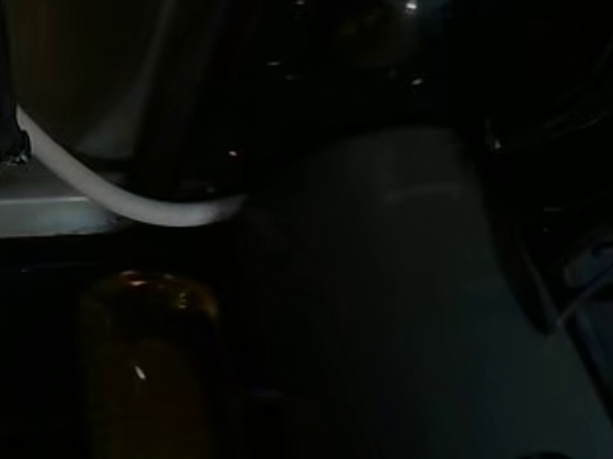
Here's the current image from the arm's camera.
the spot at (533, 322) distance to camera: 28.3 centimetres
more distant: the spot at (192, 393) or the spot at (479, 375): The spot at (192, 393)
farther from camera (the spot at (454, 292) vs the spot at (89, 310)): The spot at (89, 310)
depth to the spot at (418, 101): 28.6 centimetres
the spot at (552, 339) distance from viewpoint: 28.5 centimetres
the spot at (552, 339) to the spot at (533, 322) straight line: 1.0 centimetres
Euclidean distance the spot at (454, 292) to the spot at (418, 101): 6.8 centimetres
